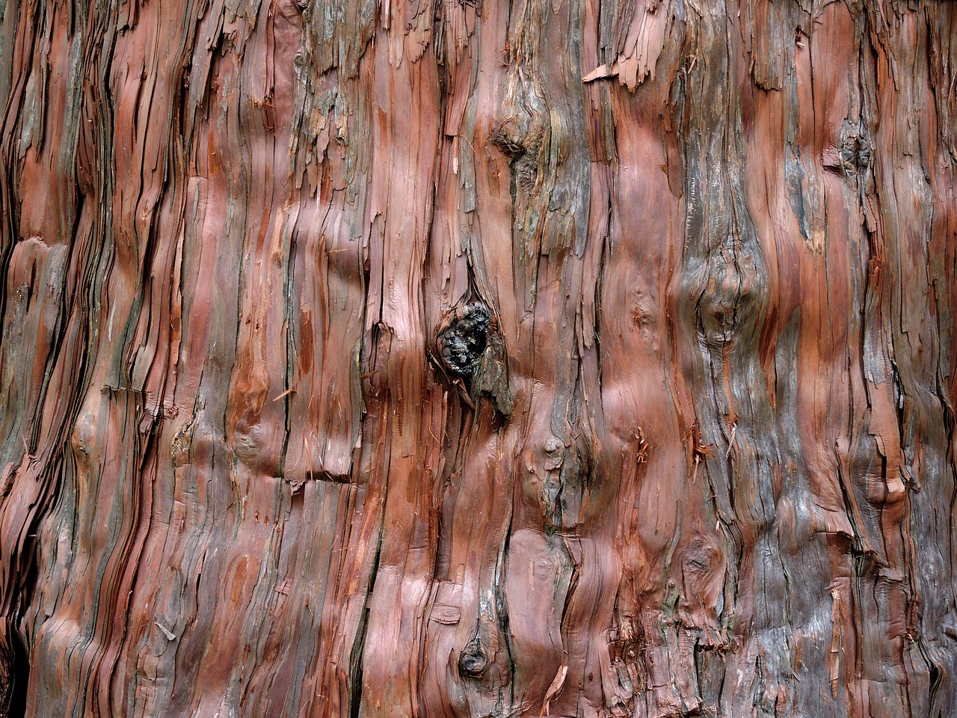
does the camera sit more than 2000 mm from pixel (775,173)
No
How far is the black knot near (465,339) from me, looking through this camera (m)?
0.79 m
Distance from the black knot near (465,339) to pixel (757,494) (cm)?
28 cm
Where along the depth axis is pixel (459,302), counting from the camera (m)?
0.80 m
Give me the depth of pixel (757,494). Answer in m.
0.81 m
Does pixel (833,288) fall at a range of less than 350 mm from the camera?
No
